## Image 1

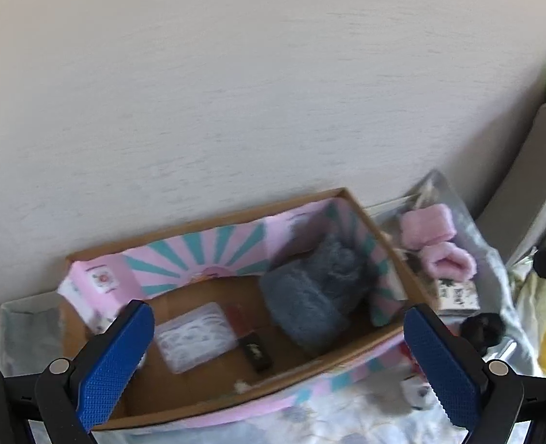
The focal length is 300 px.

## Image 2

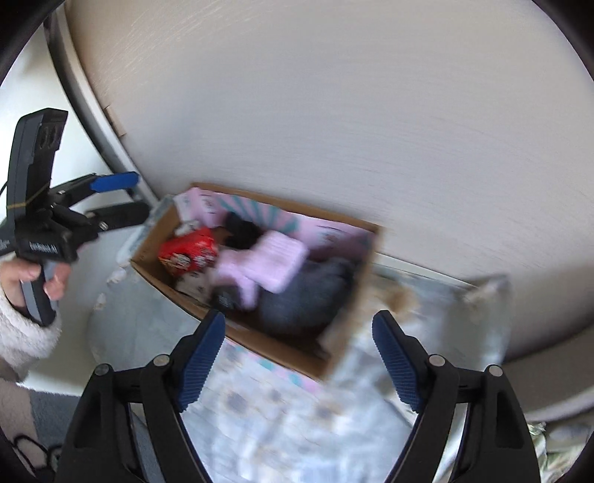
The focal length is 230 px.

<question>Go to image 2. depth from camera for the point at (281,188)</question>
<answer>10.4 inches</answer>
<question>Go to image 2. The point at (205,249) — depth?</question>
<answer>11.6 inches</answer>
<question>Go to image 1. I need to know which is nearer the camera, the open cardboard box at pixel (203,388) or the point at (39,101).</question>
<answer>The point at (39,101)</answer>
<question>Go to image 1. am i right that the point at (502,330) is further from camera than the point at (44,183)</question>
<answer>Yes</answer>
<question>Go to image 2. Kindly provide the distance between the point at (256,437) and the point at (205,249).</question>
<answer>10.1 inches</answer>
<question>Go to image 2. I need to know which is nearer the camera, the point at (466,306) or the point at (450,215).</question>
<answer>The point at (450,215)</answer>
